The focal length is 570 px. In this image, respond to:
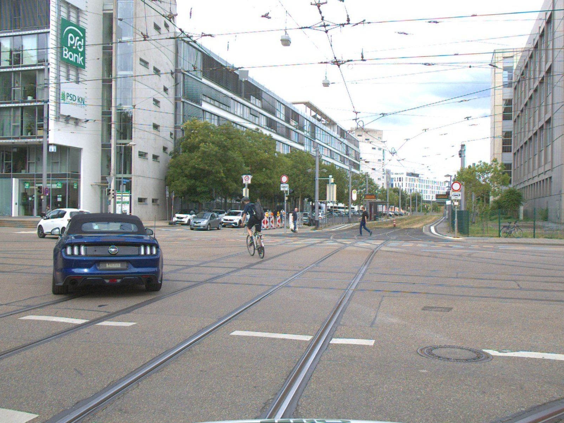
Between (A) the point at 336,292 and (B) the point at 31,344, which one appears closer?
(B) the point at 31,344

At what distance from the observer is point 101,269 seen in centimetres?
907

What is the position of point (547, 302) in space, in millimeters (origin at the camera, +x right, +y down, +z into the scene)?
(4542, 1490, 9805)

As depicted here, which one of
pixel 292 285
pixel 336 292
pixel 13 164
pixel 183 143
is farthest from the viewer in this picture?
pixel 183 143

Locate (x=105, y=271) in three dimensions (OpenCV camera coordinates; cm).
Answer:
(-281, 92, 906)

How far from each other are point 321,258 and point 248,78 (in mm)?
5974

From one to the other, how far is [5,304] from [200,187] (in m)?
50.1

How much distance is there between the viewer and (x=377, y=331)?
7317mm

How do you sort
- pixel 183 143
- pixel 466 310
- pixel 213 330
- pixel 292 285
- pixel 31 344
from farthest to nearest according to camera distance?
pixel 183 143 > pixel 292 285 > pixel 466 310 > pixel 213 330 > pixel 31 344

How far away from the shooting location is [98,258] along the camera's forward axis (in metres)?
9.09

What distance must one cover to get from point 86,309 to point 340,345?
4.21 metres

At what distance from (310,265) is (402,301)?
251 inches

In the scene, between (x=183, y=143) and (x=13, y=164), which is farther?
(x=183, y=143)

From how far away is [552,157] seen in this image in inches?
2044

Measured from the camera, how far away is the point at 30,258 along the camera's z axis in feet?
57.7

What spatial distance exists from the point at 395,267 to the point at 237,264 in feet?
14.6

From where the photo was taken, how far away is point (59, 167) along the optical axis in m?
53.8

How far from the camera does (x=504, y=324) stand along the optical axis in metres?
7.93

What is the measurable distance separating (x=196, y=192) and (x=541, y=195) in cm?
3660

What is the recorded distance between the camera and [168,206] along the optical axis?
209 feet

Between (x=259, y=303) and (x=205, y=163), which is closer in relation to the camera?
(x=259, y=303)

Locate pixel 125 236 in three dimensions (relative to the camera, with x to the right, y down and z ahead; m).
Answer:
(-2.66, 0.40, 9.62)

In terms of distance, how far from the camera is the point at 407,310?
900 centimetres
